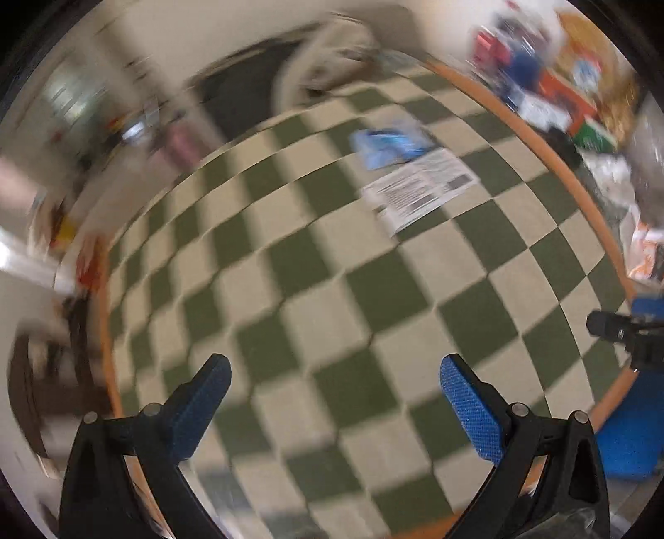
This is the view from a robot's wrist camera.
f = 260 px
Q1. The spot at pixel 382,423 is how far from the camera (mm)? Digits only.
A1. 217

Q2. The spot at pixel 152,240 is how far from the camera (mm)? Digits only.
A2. 354

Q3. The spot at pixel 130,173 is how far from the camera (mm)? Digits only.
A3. 1748

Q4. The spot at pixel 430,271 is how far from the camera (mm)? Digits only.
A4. 251

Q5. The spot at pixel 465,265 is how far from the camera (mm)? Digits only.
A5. 244

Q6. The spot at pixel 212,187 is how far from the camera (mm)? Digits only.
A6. 355

